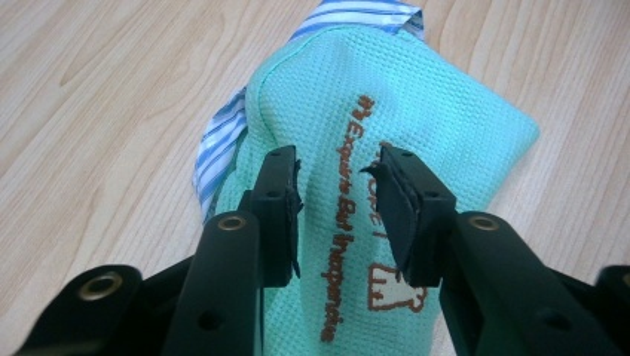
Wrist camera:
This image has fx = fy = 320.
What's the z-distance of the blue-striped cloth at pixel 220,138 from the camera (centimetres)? 15 cm
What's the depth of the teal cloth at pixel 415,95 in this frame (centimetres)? 14 cm
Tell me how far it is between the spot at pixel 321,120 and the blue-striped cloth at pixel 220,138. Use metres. 0.05 m
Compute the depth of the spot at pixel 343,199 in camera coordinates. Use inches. 5 in
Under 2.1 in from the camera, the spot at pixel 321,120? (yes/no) No
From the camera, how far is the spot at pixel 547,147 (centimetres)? 15 cm
